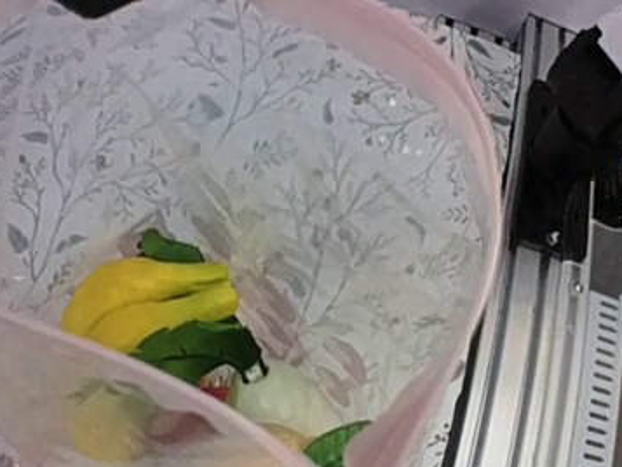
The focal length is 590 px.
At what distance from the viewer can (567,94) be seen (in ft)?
1.358

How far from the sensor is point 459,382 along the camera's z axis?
0.409m

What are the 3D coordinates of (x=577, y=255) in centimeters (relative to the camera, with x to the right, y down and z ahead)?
(22.4, 1.8, 46.5)

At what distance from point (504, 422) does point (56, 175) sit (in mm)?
392

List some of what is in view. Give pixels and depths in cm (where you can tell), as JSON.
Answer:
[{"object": "banana", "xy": [145, 297], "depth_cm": 24.2}, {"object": "zipper", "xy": [495, 211]}]

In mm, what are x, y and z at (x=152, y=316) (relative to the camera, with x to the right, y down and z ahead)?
(-66, 34, 239)

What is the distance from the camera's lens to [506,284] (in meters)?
0.451

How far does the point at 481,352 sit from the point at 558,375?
0.216ft

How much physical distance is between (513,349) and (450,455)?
9.7 cm

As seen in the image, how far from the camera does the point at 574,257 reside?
465mm

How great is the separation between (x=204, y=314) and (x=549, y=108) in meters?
0.433

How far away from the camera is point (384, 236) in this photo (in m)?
0.438

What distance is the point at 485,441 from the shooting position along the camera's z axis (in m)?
0.388

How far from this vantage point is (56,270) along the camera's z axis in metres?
0.409

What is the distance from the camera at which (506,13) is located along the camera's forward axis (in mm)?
630
